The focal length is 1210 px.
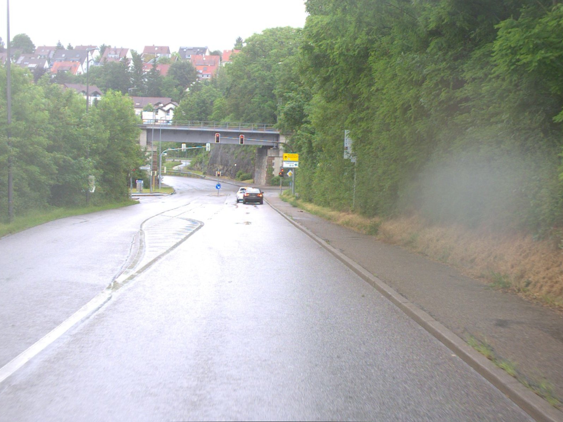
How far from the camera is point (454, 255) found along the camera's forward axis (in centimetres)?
2583

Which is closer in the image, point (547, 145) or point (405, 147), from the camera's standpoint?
point (547, 145)

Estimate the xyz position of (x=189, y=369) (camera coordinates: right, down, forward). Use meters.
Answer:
(-0.76, 1.29, 9.91)

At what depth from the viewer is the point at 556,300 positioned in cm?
1654

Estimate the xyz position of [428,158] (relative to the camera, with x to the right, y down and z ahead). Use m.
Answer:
(4.26, -1.51, 35.07)

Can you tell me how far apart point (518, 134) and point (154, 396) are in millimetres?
16030

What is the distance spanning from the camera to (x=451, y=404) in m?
8.60

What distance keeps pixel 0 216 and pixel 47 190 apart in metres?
18.8

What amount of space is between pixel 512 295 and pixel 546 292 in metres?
0.49

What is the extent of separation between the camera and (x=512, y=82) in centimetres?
2462

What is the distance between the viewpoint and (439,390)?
917 centimetres

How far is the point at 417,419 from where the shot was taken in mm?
7962

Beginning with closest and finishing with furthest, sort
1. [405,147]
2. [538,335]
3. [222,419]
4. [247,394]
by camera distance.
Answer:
[222,419]
[247,394]
[538,335]
[405,147]

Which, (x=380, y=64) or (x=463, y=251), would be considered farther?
(x=380, y=64)

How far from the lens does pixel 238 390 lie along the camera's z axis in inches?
356

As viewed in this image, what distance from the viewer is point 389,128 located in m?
38.9

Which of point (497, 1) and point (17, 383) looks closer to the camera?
point (17, 383)

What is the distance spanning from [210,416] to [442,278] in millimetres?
12035

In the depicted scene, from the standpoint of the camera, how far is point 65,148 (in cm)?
6892

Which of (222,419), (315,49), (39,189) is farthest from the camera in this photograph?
(39,189)

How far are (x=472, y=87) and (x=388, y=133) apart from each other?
10693 millimetres

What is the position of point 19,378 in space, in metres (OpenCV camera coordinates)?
(-2.04, 1.30, 9.39)

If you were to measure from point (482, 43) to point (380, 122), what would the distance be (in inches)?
541
